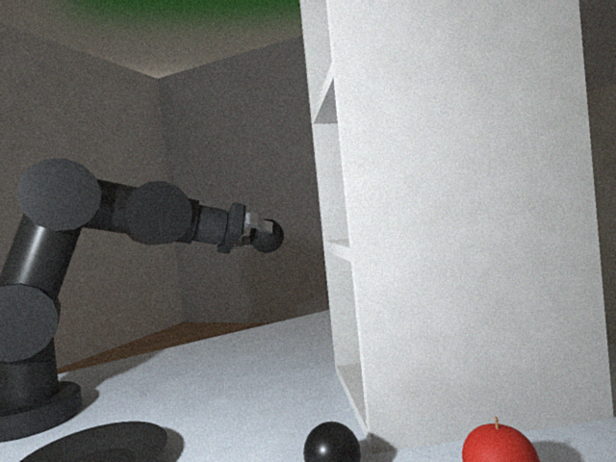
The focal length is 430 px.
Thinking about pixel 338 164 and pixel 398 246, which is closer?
pixel 398 246

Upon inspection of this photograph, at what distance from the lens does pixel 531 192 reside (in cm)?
48.5

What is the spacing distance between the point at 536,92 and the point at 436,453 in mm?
408

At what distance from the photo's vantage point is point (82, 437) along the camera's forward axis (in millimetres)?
545

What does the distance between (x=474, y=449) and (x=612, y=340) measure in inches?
20.54

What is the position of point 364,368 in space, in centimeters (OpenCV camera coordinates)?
(6.1, 14.9, 47.1)

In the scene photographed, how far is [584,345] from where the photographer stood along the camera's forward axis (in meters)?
0.493

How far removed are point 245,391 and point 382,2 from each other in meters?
0.576

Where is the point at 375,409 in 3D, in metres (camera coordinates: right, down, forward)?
(0.074, 0.194, 0.472)

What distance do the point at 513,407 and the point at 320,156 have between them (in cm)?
44.3

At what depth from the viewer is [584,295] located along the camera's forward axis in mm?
492

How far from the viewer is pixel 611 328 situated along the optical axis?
2.425 ft

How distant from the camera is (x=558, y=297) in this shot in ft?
1.605

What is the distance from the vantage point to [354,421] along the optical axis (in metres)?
0.552

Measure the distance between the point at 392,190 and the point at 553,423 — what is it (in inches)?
12.71

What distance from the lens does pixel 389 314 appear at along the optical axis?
1.550ft

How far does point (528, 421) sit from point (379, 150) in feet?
1.136

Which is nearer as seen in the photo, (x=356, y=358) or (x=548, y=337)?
(x=548, y=337)

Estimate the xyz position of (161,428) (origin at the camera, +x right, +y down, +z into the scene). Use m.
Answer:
(-0.182, 0.245, 0.537)

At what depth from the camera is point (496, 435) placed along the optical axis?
1.234 ft
